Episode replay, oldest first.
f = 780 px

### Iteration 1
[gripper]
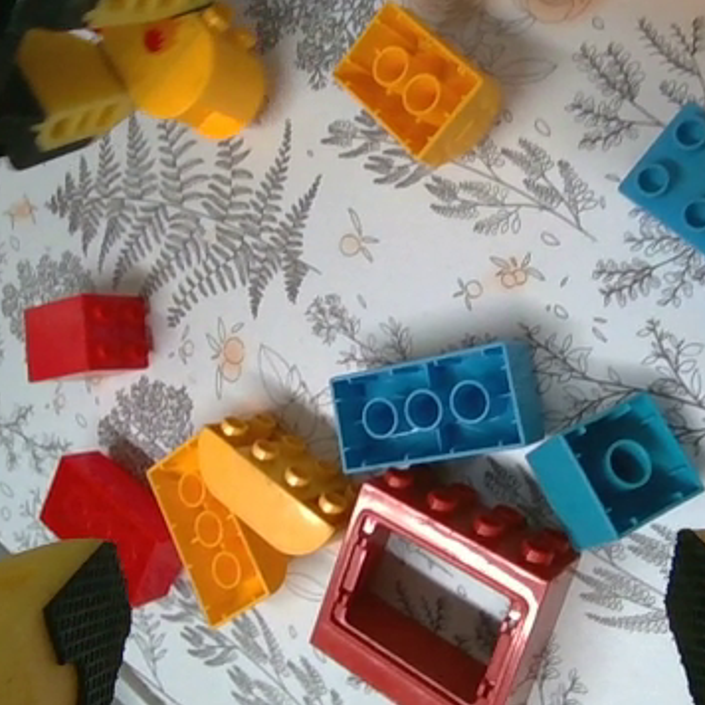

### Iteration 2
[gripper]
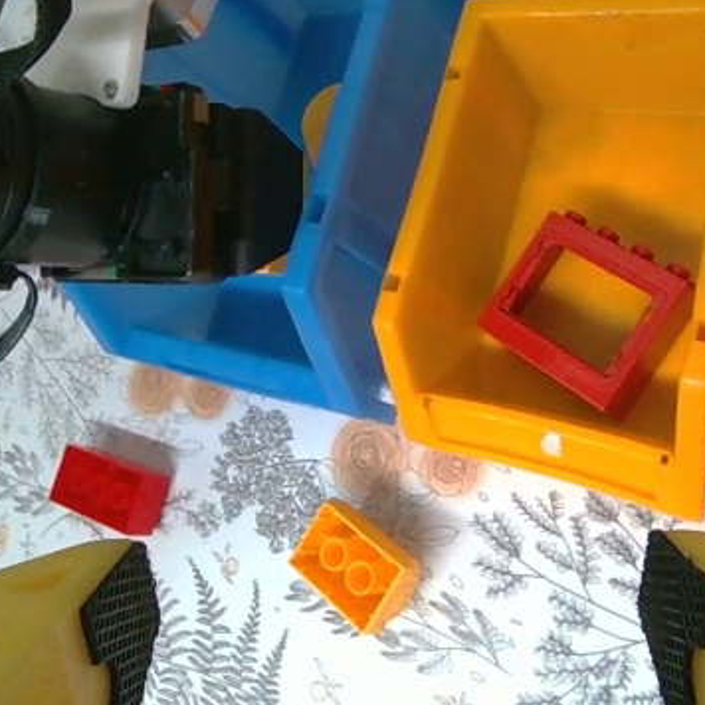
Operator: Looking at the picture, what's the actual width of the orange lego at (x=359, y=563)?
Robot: 5.2cm
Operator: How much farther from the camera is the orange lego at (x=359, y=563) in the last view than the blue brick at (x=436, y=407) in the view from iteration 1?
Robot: 6.6cm
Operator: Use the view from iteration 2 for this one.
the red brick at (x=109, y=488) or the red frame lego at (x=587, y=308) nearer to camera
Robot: the red frame lego
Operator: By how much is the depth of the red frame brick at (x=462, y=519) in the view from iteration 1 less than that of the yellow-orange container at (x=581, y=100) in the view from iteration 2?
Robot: 12.1cm
